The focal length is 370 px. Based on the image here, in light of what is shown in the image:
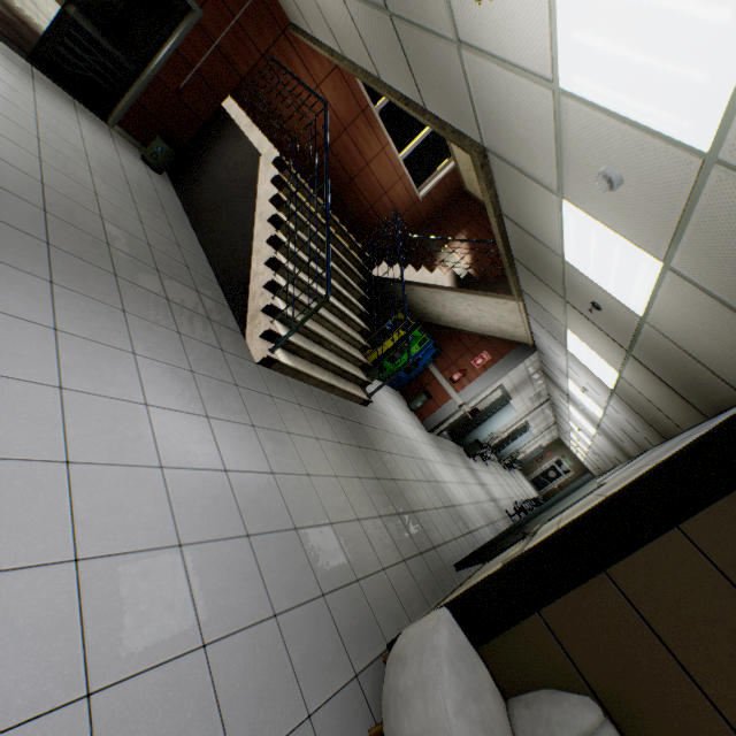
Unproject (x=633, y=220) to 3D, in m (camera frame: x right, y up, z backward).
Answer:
(1.84, 1.03, -2.55)

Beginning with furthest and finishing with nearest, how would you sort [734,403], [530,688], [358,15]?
[358,15] → [734,403] → [530,688]

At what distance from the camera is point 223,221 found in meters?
5.61

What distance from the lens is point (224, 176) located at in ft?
19.5

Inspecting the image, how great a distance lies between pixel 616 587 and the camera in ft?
7.41

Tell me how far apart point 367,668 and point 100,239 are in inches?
165

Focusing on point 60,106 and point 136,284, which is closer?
point 136,284

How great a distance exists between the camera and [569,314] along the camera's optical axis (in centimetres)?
504

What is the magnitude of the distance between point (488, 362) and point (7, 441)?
8.73 metres

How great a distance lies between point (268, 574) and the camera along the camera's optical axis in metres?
2.34

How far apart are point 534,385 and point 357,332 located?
7094 mm

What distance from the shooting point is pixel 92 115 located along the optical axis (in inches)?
223

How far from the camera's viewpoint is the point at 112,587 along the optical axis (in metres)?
1.62

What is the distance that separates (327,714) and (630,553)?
200cm

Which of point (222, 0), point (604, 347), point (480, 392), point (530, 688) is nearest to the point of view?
point (530, 688)

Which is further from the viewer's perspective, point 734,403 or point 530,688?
point 734,403

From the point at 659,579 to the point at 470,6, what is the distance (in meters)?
3.74

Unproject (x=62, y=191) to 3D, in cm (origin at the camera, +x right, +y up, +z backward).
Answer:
(-292, 169, -352)

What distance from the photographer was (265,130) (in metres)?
7.11

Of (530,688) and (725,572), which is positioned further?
(530,688)

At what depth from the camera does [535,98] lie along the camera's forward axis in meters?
2.49

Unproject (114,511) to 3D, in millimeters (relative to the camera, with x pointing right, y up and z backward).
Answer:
(-1279, -722, -1856)

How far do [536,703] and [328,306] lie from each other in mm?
5030
